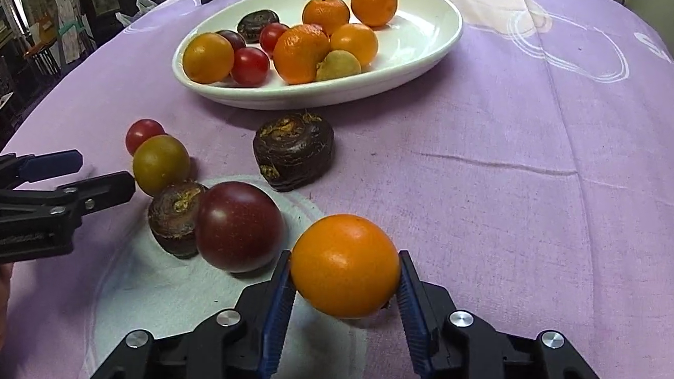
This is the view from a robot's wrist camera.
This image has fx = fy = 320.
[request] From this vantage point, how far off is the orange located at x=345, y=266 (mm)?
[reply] 94 millimeters
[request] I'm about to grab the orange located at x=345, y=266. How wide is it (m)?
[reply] 0.036 meters
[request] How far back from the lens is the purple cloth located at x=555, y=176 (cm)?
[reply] 15.9 centimeters
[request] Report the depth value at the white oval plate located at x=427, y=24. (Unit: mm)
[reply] 266 millimeters
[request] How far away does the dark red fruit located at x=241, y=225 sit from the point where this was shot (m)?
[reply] 0.119 meters
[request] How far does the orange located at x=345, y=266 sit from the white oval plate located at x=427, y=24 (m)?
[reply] 0.256 meters
